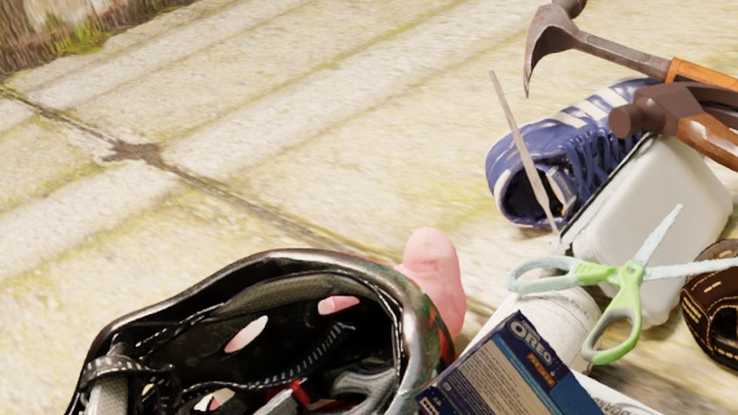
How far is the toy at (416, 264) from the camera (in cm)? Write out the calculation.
Endpoints: (233, 336), (464, 322)
Real size ≈ 17.4 cm
Size in pixels = √((464 - 233)² + (336 - 322)²) = 231 px
Focal length ≈ 1190 px
Distance = focal length · real size / size in pixels = 1190 · 17.4 / 231 = 89.6 cm
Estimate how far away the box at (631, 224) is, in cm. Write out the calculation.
Endpoints: (685, 144), (583, 259)
Real size ≈ 12.4 cm
Size in pixels = √((685 - 583)² + (259 - 144)²) = 154 px
Distance = focal length · real size / size in pixels = 1190 · 12.4 / 154 = 95.8 cm
